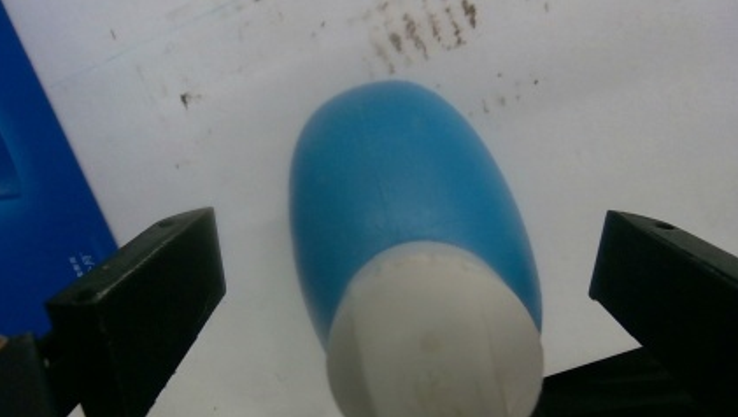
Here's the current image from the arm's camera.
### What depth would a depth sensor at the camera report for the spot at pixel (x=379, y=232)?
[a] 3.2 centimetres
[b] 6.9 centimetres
[b]

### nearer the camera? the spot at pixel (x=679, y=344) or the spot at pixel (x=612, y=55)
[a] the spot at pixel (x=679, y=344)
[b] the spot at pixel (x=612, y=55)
[a]

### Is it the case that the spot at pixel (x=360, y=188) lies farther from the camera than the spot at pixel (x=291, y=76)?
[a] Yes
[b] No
[b]

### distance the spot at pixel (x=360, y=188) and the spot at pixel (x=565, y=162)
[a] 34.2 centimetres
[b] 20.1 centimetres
[b]

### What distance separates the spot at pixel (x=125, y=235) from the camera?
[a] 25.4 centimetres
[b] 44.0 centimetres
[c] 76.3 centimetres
[a]

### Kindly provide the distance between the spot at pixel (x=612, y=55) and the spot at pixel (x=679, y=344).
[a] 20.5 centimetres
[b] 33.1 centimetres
[a]

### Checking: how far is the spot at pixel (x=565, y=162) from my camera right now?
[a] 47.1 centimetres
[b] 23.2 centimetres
[b]

